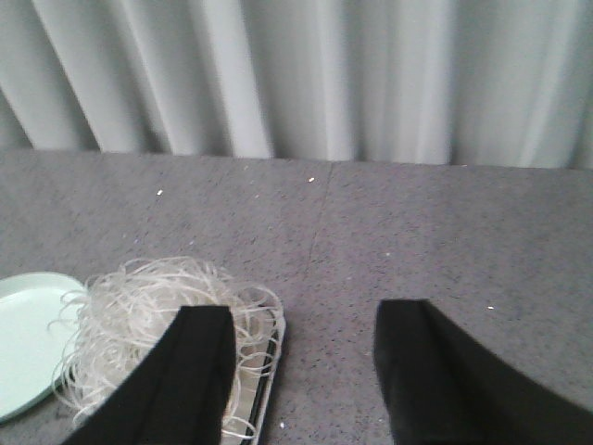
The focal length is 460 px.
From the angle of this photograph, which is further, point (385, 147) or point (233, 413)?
point (385, 147)

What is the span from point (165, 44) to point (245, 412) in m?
0.497

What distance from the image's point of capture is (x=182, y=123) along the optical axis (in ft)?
2.365

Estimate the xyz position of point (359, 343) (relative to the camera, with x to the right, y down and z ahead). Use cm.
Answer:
(6.5, 13.0, 45.2)

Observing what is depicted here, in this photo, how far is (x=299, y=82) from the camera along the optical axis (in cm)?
64.4

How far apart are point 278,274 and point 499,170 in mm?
351

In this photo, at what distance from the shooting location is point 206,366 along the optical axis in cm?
8.7

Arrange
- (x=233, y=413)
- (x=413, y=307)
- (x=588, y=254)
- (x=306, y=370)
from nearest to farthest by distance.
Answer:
(x=413, y=307), (x=233, y=413), (x=306, y=370), (x=588, y=254)

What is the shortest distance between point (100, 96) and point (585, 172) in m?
0.715

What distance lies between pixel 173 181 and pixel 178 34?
0.682 feet

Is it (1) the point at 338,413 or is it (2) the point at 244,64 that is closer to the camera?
(1) the point at 338,413

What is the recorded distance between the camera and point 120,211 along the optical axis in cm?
64.4

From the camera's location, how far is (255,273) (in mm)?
533

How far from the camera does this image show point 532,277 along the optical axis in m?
0.494

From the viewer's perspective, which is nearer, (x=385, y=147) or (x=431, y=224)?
(x=431, y=224)

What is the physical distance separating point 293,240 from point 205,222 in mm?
128

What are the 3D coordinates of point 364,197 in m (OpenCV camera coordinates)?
(0.097, -0.019, 0.622)

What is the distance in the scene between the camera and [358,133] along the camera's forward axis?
67.3 centimetres

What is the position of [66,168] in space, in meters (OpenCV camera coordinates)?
(-0.369, -0.071, 0.748)

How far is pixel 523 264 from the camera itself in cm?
50.8

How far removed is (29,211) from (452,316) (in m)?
0.587

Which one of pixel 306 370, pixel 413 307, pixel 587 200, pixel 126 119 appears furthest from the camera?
pixel 126 119

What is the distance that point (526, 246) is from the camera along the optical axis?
0.528 m
